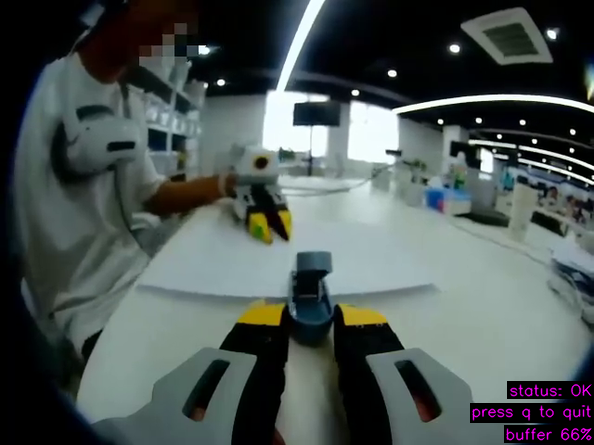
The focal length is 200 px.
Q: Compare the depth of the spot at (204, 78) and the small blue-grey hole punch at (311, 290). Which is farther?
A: spot at (204, 78)
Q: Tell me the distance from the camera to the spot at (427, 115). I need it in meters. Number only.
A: 4.42
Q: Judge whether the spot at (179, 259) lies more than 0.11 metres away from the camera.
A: yep
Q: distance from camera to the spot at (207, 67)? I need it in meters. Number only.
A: 2.69
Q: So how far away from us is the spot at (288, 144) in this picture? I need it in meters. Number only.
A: 4.13
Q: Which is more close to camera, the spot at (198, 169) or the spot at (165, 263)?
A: spot at (165, 263)
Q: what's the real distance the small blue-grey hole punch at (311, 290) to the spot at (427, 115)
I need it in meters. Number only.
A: 6.23
